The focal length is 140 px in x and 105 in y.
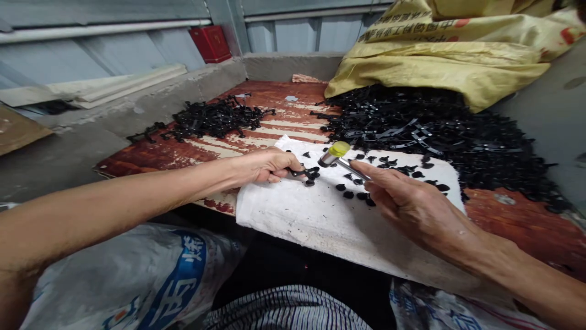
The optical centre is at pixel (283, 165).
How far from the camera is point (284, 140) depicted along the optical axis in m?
0.34

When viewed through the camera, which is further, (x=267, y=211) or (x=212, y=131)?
(x=212, y=131)

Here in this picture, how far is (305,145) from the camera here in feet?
1.08

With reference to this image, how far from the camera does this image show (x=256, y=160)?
6.95 inches

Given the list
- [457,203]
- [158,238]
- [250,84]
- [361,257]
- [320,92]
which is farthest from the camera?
[250,84]

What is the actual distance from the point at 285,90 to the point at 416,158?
599mm

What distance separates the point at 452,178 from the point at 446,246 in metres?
0.22

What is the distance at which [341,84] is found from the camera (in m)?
0.47

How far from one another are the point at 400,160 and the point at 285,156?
24.7 centimetres

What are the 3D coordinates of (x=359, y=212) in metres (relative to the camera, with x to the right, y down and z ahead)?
(0.116, 0.095, 0.218)

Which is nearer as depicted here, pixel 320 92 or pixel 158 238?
pixel 158 238

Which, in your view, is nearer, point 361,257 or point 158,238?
point 361,257

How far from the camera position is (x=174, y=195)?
0.14m

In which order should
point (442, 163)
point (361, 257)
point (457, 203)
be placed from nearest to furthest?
point (361, 257)
point (457, 203)
point (442, 163)

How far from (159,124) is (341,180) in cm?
60.4

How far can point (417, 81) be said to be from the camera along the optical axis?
327 mm

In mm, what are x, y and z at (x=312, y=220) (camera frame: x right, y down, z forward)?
(45, 109, 215)

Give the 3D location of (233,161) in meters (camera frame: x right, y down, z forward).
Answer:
(-0.057, -0.007, 0.165)

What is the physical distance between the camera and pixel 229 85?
679mm

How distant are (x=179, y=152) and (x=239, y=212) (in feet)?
0.95

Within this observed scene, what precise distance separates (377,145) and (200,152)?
1.384ft

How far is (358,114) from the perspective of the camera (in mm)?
378

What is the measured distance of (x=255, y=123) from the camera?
422 mm
